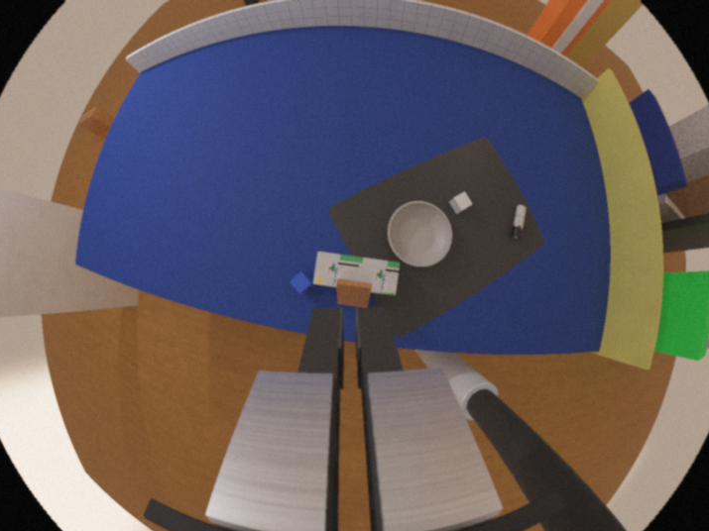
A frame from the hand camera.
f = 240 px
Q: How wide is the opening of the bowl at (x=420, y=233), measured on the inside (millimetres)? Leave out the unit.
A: 110
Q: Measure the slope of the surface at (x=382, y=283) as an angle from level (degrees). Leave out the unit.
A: 0
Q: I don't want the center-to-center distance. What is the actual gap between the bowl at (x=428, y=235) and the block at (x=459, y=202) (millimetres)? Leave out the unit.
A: 36
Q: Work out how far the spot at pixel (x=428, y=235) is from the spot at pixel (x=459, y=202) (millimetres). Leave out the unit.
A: 86
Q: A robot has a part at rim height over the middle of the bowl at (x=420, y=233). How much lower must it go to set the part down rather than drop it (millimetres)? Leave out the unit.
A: 24
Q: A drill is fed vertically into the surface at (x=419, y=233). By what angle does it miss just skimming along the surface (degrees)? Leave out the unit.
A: 90
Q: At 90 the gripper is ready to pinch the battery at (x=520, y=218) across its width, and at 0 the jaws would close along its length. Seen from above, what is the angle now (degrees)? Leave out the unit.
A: 68
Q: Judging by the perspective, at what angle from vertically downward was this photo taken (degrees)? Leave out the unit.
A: 4
